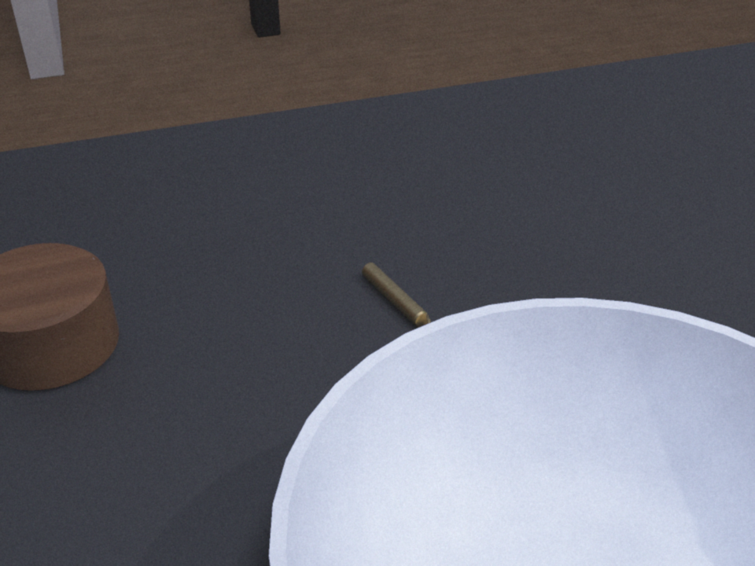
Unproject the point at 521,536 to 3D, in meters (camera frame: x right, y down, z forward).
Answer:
(0.033, 0.059, 0.214)

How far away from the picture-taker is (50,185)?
340mm

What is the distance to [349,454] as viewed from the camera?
201mm

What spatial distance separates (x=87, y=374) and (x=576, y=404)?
13.4cm

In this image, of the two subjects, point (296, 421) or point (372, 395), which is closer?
point (372, 395)

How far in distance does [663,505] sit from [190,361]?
13.4 centimetres

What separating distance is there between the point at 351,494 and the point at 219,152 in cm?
19.3

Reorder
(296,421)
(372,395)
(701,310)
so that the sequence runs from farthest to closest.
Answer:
1. (701,310)
2. (296,421)
3. (372,395)

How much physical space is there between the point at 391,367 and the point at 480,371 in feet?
0.085

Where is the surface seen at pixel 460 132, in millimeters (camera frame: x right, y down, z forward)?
(33, -60, 370)

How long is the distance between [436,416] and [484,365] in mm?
17

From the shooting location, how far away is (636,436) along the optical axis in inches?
8.81

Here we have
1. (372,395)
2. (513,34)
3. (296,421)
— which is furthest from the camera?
(513,34)

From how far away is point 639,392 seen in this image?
224 mm

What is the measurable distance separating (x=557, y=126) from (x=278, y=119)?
113mm

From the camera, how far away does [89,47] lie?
227.5cm

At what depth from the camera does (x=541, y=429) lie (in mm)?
226

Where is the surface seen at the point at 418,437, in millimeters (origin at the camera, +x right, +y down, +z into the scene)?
(9, 36, 216)

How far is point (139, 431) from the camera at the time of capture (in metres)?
0.245

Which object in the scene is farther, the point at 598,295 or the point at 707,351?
the point at 598,295

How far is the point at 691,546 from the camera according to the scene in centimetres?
21.1

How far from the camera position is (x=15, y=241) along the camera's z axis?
0.313 m
